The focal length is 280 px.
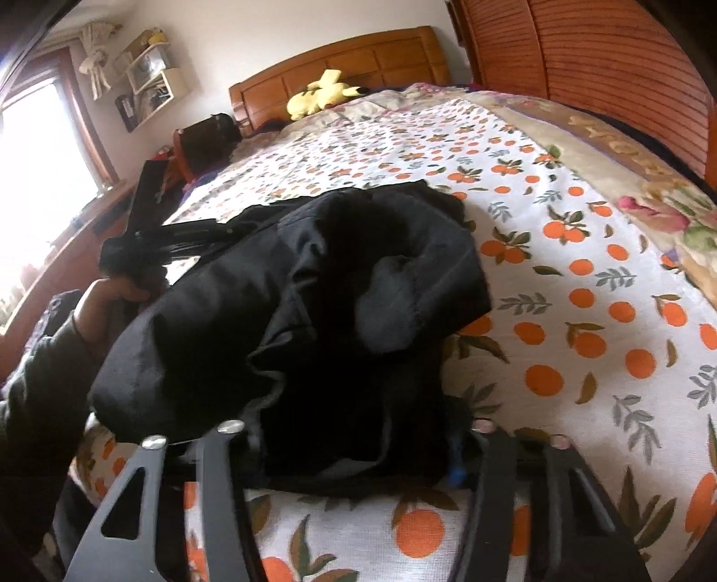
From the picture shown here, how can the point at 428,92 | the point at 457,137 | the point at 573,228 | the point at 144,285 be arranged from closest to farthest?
1. the point at 573,228
2. the point at 144,285
3. the point at 457,137
4. the point at 428,92

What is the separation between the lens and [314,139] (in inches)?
36.22

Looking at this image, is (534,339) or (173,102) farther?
(173,102)

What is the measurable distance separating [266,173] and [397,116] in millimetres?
517

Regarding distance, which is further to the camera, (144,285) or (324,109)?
(324,109)

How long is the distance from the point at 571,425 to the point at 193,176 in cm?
159.3

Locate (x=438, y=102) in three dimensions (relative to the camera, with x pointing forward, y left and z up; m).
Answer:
(0.925, -0.348, 0.882)

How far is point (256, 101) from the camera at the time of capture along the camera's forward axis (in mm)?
1432

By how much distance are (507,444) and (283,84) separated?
81.37 inches

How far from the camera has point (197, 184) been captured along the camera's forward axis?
1091 mm

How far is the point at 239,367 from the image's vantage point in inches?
4.80

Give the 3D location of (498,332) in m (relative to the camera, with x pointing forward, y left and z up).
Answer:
(0.142, -0.080, -0.016)

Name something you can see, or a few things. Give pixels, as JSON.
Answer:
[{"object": "floral blanket", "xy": [628, 179]}, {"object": "garment", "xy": [323, 314]}, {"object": "wooden headboard", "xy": [341, 58]}, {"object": "window", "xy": [41, 148]}]

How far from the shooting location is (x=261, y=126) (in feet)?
4.768

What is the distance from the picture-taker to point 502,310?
16.0 cm

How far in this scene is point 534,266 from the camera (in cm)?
17.9

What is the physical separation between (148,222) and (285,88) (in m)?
1.836

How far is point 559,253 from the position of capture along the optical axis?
176mm
